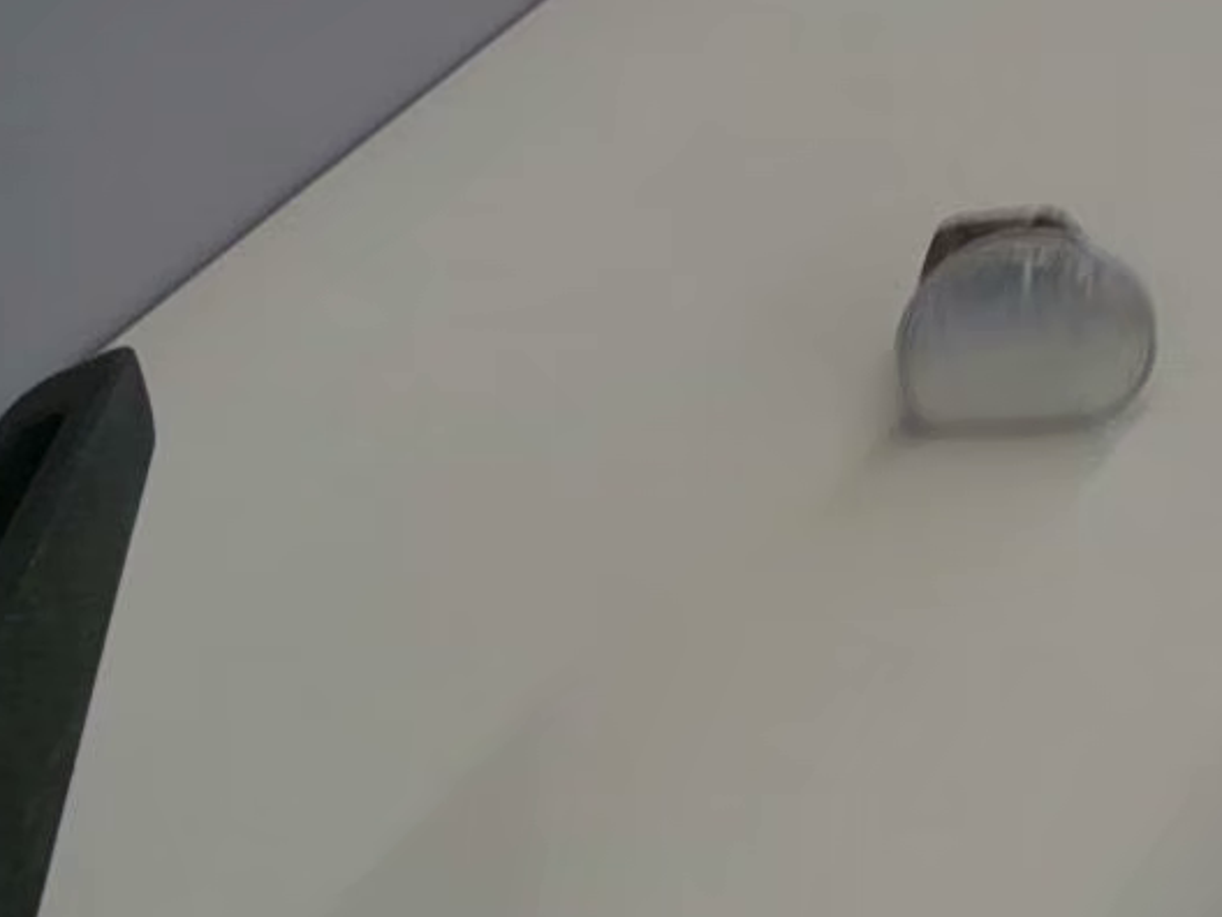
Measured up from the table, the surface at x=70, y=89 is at 47 mm.
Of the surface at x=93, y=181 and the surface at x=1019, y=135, the surface at x=93, y=181 is higher.
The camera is 191 mm above the table.
